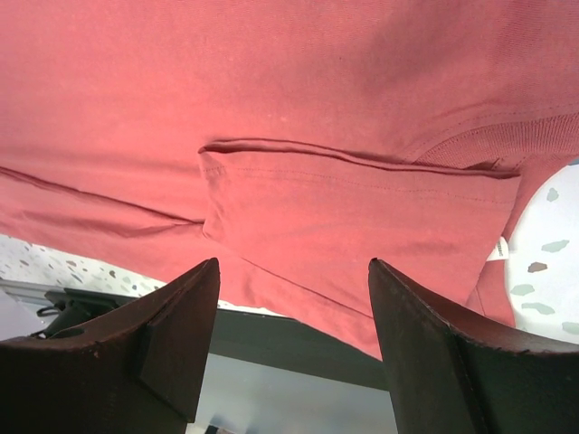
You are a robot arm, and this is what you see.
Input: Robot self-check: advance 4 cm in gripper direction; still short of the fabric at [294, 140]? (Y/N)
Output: Y.
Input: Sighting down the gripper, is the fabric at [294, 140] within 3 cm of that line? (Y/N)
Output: Y.
